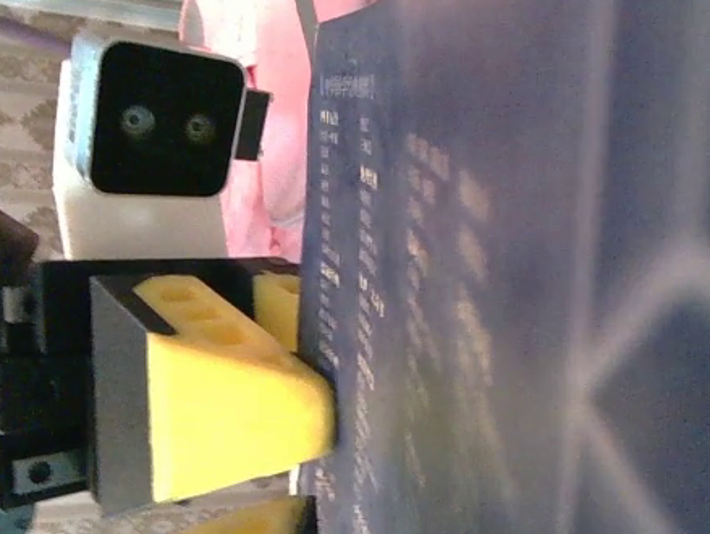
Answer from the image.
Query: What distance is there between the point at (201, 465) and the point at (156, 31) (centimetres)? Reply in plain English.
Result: Measured point to point, the point at (201, 465) and the point at (156, 31) are 87.0 centimetres apart.
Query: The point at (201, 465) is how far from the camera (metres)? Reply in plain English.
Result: From where the picture was taken, the point at (201, 465) is about 0.126 metres away.
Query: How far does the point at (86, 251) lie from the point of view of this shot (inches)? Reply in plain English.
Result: The distance from the camera to the point at (86, 251) is 7.3 inches.
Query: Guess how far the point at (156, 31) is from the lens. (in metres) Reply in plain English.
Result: The point at (156, 31) is at a depth of 0.879 metres.
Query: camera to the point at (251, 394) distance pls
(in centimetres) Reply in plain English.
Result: The camera is separated from the point at (251, 394) by 12.5 centimetres.
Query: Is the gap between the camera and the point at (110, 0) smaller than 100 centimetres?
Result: yes
